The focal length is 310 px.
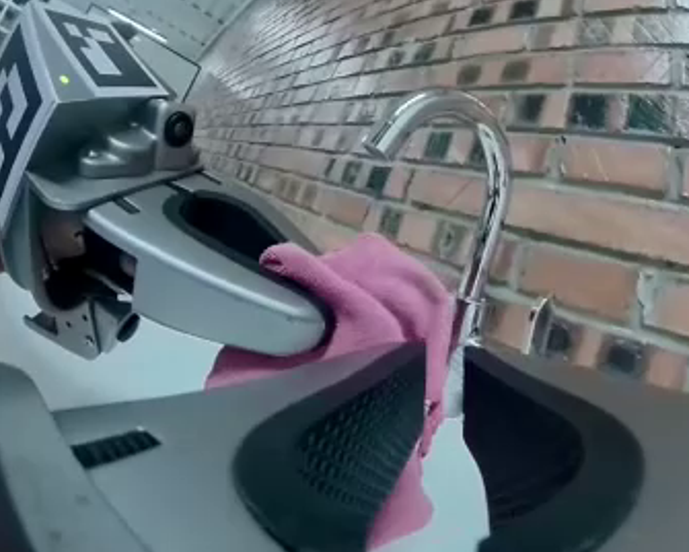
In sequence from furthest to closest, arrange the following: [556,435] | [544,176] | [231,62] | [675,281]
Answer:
[231,62] > [544,176] > [675,281] > [556,435]

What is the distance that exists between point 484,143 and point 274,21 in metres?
1.618

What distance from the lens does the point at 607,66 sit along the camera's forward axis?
20.5 centimetres

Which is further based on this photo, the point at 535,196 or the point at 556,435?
the point at 535,196

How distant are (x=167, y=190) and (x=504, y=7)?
19.98 inches

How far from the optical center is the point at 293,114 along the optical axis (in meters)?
0.771

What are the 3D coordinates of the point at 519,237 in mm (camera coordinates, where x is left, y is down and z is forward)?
(-181, -34, 291)

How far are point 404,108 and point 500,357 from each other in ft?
0.509

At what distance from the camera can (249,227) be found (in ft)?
0.559

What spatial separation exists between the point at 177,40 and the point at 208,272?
6728 millimetres

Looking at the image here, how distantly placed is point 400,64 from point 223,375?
1.820ft

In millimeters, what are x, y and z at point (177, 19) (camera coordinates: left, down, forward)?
(3056, -3806, 3991)

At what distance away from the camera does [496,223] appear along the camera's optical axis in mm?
237

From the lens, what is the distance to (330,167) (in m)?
0.585

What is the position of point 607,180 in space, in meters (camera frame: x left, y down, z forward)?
(-0.250, -0.082, 0.217)

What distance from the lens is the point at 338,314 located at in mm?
136

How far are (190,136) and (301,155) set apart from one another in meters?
0.564

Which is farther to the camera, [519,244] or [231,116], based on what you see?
[231,116]

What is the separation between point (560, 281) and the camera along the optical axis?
0.835ft

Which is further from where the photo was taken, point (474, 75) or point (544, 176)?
point (474, 75)

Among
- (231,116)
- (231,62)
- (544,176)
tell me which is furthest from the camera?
(231,62)

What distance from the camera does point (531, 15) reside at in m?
0.278

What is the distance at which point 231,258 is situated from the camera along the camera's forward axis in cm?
13.3
